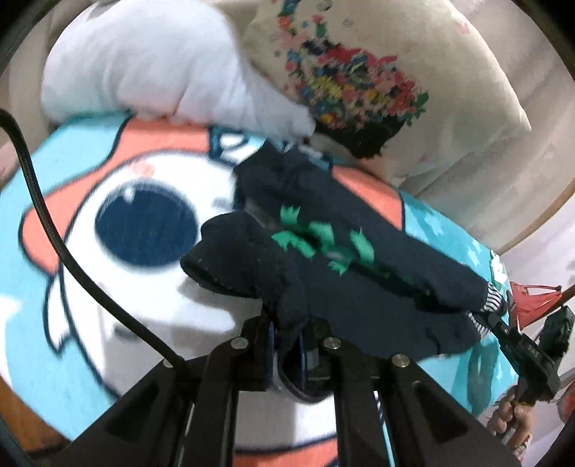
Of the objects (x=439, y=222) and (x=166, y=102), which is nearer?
(x=166, y=102)

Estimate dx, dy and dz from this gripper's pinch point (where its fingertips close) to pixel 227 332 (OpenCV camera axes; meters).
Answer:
(-0.041, 0.031, 0.013)

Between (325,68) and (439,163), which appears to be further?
(439,163)

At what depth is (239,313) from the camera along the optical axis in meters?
0.15

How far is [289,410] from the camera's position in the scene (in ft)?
0.41

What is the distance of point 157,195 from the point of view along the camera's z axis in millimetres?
182

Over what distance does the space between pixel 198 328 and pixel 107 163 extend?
208mm

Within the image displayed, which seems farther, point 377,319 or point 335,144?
point 335,144

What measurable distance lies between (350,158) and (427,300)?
216 millimetres

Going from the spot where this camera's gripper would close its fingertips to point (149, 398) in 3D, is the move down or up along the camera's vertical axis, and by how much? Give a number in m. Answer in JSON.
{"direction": "down", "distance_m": 0.017}

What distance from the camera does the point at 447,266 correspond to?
20.1 centimetres

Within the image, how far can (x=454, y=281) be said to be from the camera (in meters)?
0.19

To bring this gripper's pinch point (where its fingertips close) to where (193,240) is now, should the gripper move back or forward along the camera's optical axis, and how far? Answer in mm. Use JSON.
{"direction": "forward", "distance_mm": 43}

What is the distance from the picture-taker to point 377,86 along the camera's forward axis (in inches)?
6.77

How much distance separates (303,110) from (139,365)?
1.007 feet

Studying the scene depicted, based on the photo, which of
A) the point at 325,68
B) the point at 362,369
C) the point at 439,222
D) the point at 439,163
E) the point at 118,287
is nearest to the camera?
the point at 362,369

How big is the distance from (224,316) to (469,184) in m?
0.48

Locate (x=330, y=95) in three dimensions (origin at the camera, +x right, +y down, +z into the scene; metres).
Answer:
(0.050, -0.162, 0.203)

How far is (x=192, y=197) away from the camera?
0.642 ft

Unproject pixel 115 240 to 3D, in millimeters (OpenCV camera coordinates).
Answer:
(-143, -1, 144)

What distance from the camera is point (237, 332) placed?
0.482ft

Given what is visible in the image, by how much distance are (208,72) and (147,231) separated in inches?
7.03

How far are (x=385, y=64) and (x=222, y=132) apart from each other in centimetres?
21.6

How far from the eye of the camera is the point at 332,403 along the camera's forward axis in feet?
0.45

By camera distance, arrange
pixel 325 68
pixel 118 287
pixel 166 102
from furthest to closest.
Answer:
pixel 166 102 > pixel 325 68 > pixel 118 287

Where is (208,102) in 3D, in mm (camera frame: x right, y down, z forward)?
(-90, -161, 209)

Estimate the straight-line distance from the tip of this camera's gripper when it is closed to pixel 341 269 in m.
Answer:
0.08
